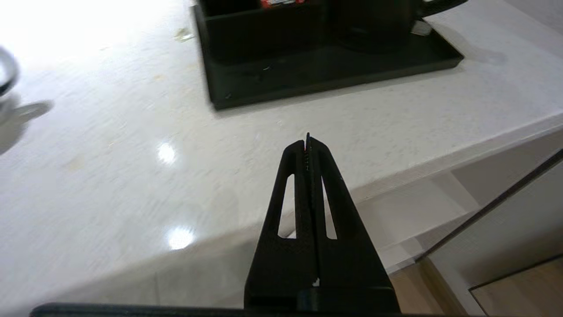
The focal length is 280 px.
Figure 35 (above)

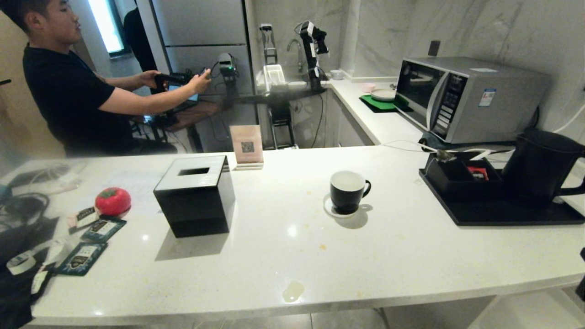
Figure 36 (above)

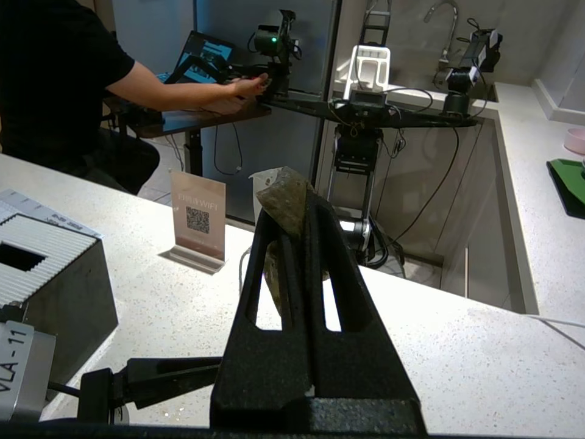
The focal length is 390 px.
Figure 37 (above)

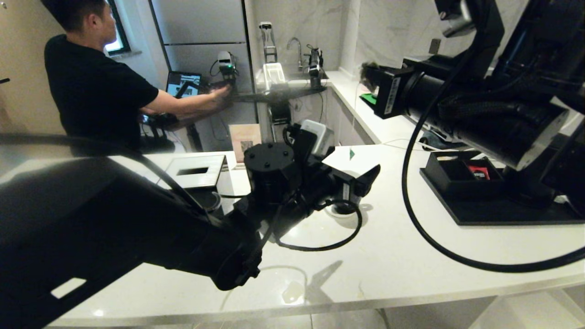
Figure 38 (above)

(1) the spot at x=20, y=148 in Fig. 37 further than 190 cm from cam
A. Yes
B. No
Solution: B.
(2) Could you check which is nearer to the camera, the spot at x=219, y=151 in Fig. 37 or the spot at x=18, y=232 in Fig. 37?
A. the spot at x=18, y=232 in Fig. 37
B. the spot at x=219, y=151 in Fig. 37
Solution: A.
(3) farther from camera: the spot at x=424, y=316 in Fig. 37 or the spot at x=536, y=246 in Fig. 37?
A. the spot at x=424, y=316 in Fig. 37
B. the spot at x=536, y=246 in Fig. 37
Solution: B.
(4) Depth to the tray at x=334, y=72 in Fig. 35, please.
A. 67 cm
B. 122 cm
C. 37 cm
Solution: C.
